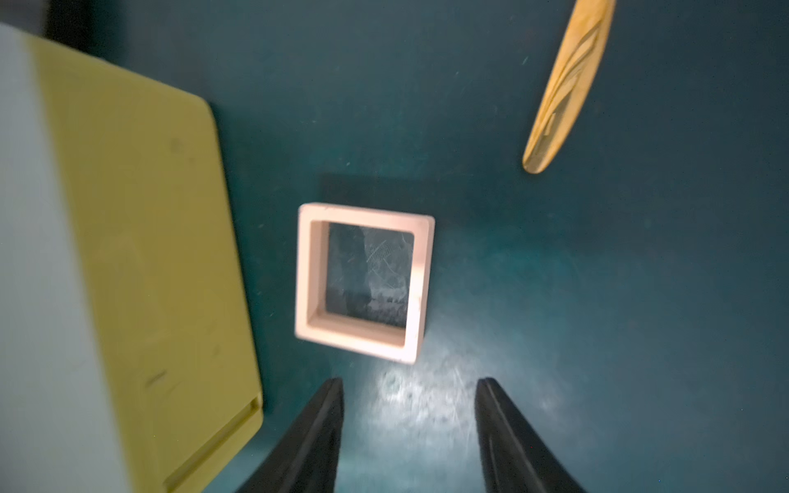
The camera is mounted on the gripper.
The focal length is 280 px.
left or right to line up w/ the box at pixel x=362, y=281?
Hmm, left.

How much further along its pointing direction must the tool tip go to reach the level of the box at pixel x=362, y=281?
I'd say 7.5 centimeters.

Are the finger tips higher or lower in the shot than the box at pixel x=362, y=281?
The finger tips are lower in the shot.

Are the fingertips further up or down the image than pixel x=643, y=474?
The fingertips are further up in the image.

